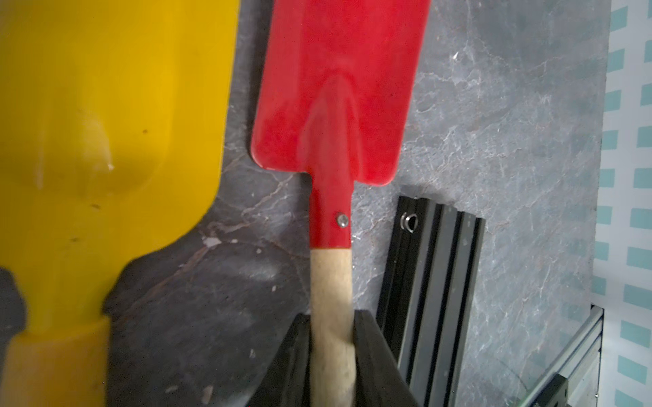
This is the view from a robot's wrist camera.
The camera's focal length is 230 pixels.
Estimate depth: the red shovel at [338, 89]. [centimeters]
around 9.6 centimeters
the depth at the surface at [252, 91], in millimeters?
around 88 millimeters
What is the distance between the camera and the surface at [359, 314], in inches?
around 3.5 inches
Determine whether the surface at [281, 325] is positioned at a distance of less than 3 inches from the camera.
nope
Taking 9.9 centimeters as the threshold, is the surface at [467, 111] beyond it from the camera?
yep
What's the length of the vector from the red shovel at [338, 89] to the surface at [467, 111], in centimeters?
around 11.6 centimeters
